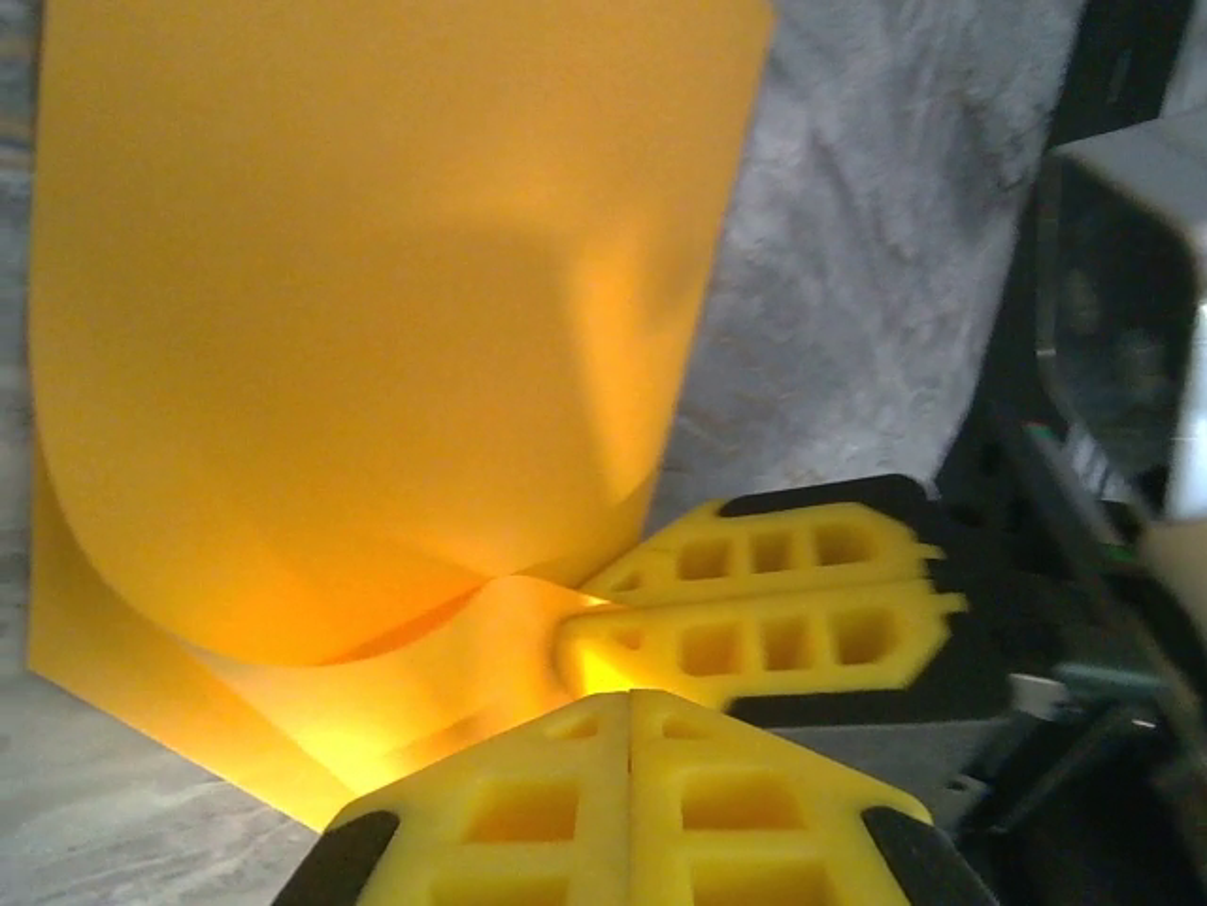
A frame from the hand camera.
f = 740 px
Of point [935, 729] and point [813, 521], point [935, 729] is higher.
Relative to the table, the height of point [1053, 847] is 8 centimetres.
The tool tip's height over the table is 4 centimetres.
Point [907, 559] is 5 centimetres above the table.
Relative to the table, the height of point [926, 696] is 6 centimetres.
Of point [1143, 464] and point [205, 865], point [1143, 464] is higher.
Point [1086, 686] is 8 centimetres above the table.
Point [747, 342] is 0 centimetres above the table.
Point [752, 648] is 4 centimetres above the table.
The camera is 9 centimetres above the table.
